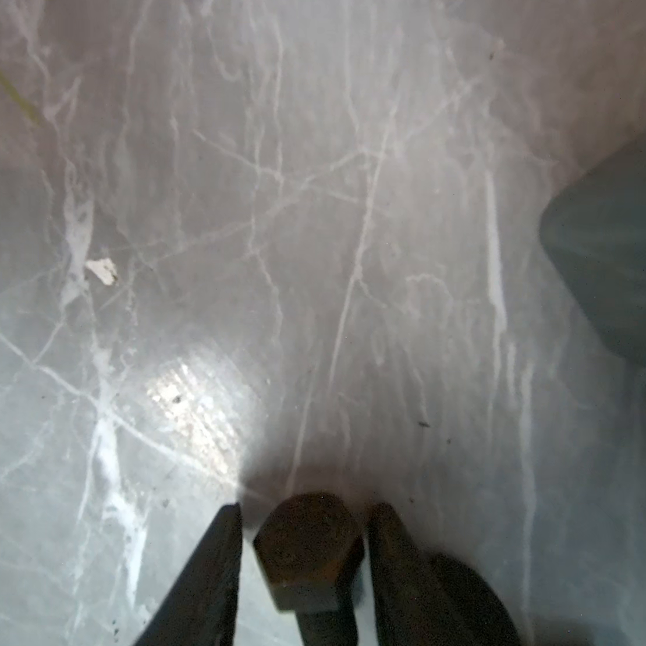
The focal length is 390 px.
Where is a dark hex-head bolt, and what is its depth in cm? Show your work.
Location: (311, 538)
Edges: (271, 596), (359, 563)
Apparent span = √((359 − 271)² + (596 − 563)²) = 94 px
Actual span ≈ 1.9 cm
Depth = focal length × actual span ÷ apparent span = 390 × 1.9 ÷ 94 = 7.9 cm
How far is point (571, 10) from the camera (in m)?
0.078
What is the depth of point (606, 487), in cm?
9.0
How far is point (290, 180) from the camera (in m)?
0.088
